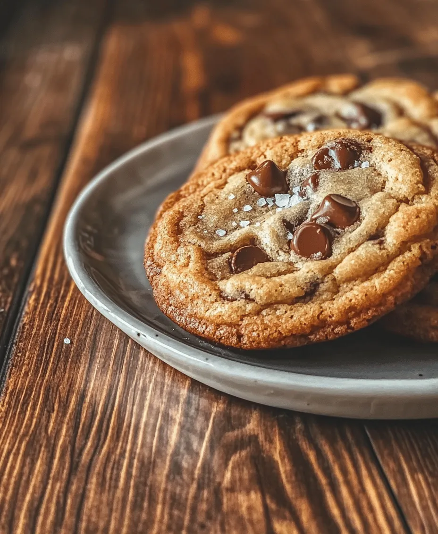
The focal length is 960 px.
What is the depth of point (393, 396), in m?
0.244
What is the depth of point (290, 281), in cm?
26.4
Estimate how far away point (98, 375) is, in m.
0.278
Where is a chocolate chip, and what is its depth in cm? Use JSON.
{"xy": [337, 211], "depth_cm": 26.8}
